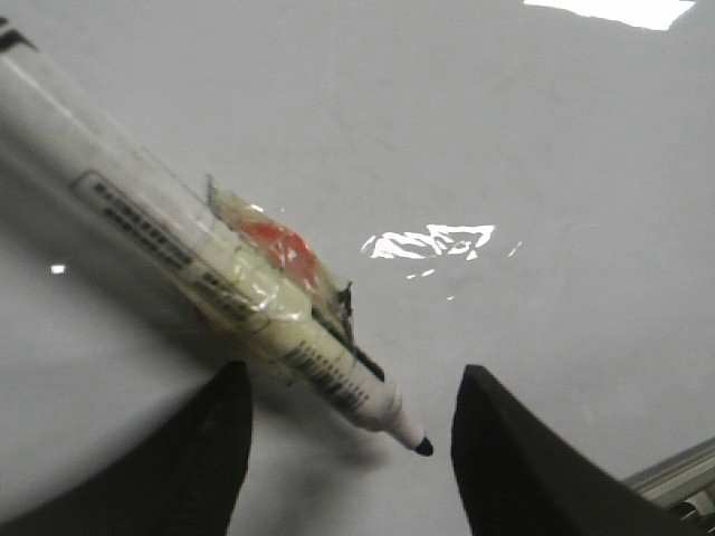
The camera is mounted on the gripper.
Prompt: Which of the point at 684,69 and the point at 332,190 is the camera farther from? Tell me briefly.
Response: The point at 684,69 lies farther out.

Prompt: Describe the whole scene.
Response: A white pen-like object with a black tip and dark printing lies diagonally across a shiny pale surface, with a crumpled scrap with a red patch against its side. Two dark gripper fingers reach in from the bottom edge, on either side of the tip. A metallic edge shows in the lower right corner, and bright reflections appear on the surface.

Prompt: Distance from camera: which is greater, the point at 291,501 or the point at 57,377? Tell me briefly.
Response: The point at 291,501, I'd say.

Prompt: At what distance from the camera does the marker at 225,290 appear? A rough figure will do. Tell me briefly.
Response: 10 cm or so.

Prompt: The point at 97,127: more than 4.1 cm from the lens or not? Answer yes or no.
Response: Yes

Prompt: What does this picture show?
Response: It shows a close-up of a white, black-tipped pen or marker on a glossy pale surface, with two dark gripper fingers near its tip.

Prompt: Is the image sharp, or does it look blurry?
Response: It looks soft and somewhat blurry, so the small printing can't be read clearly.

